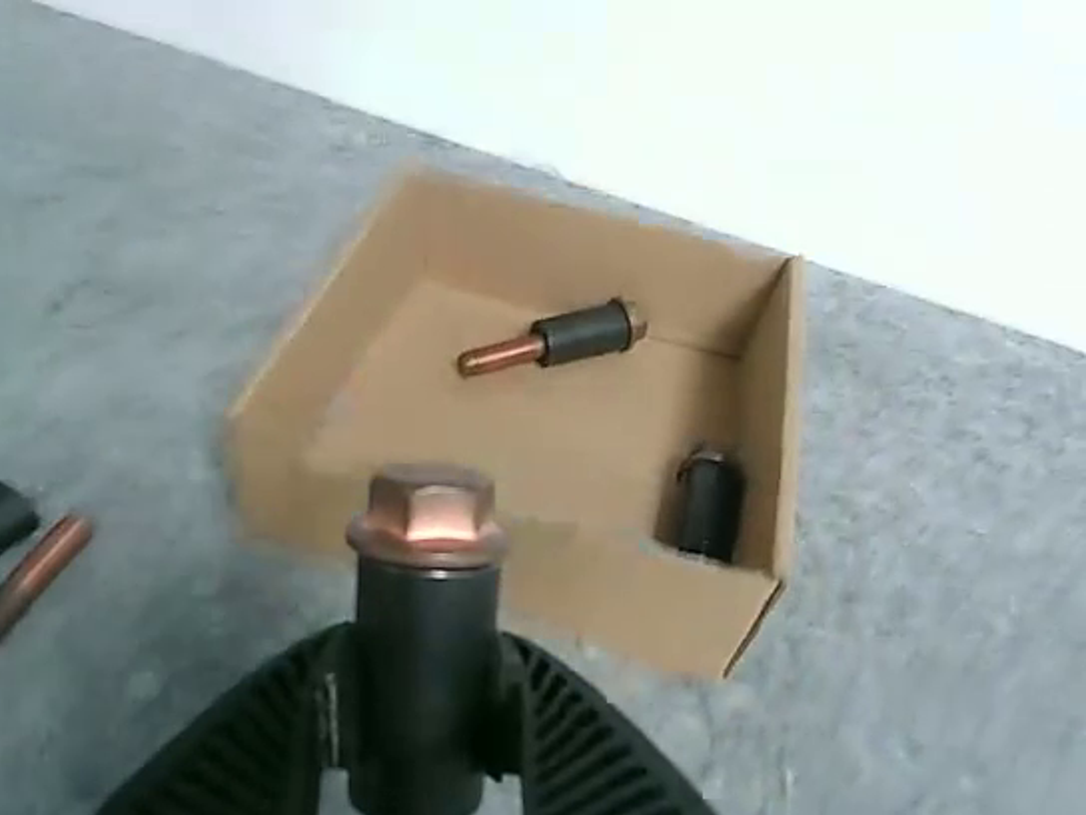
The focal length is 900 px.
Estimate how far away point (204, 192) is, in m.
0.40
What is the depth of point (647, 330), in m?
0.36
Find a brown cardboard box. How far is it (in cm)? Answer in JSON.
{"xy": [458, 260], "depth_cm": 35.6}
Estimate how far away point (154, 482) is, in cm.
28.7
